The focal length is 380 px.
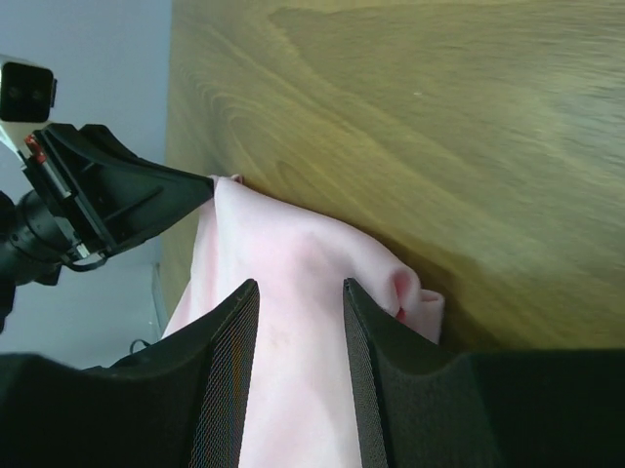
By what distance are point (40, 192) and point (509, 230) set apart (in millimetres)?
294

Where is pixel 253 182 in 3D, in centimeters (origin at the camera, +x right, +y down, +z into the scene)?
(-4.2, -3.6, 25.8)

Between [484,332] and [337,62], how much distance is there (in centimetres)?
12.3

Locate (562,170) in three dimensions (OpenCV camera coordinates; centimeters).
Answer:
(5.6, -1.5, 8.6)

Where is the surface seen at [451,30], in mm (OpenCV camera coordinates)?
(40, -60, 111)

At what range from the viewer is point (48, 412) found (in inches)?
1.53

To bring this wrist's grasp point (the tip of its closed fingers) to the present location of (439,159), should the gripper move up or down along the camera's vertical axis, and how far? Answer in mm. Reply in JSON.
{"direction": "up", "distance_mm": 43}

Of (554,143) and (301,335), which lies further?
(301,335)

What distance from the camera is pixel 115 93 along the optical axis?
0.56m

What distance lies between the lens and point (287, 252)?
18.4 centimetres

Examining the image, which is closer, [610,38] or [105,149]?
[610,38]

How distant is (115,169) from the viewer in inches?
10.50

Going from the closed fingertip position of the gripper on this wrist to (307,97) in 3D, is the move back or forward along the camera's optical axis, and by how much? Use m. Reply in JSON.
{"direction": "forward", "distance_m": 0.040}

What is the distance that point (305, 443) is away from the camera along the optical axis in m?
0.17

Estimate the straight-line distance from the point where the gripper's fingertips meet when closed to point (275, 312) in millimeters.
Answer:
52

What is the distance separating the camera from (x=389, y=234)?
0.14 metres

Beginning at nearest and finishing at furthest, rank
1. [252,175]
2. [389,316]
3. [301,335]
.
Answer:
[389,316], [301,335], [252,175]

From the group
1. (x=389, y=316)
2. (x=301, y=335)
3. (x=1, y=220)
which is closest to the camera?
(x=389, y=316)

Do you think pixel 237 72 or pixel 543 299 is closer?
pixel 543 299

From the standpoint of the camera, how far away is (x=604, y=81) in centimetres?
7.8

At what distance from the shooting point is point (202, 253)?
293 mm

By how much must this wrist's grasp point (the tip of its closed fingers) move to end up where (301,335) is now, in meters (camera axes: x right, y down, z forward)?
(0.000, 0.026, 0.028)

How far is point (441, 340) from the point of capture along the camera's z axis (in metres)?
0.12

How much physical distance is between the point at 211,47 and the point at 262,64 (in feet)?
0.43

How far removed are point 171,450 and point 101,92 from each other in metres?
0.62

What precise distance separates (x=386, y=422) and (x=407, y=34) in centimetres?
11.9
